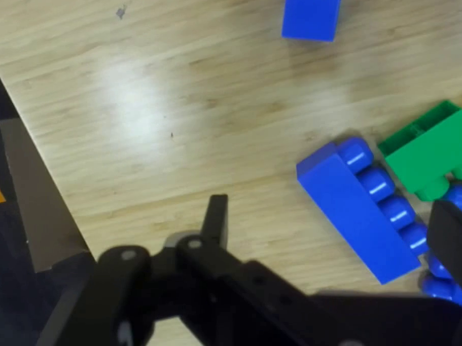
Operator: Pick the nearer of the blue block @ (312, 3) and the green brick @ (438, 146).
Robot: Going with the blue block.
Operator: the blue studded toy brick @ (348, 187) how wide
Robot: About 5.5 cm across.
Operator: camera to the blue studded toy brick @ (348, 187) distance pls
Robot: Its depth is about 28.5 cm.
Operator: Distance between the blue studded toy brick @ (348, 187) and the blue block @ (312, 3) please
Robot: The distance is about 13.4 cm.
